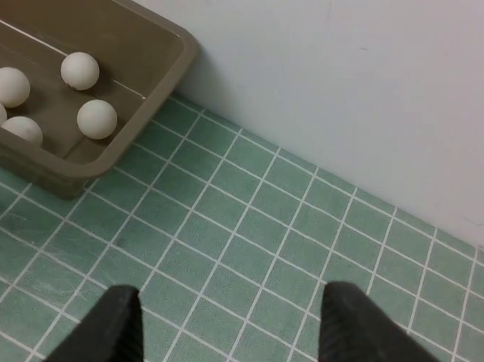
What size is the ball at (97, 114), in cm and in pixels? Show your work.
Real span: about 3.9 cm
Endpoints: (97, 100), (97, 139)
Span in pixels = 139 - 100 = 39 px
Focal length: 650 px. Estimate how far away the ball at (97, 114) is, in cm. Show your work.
Depth = focal length * real span / span in pixels = 650 * 3.9 / 39 = 65.0 cm
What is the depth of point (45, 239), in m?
0.58
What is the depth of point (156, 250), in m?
0.61
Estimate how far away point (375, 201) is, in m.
0.72
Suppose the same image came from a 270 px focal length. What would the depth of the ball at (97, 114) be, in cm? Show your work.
Depth = focal length * real span / span in pixels = 270 * 3.9 / 39 = 27.0 cm
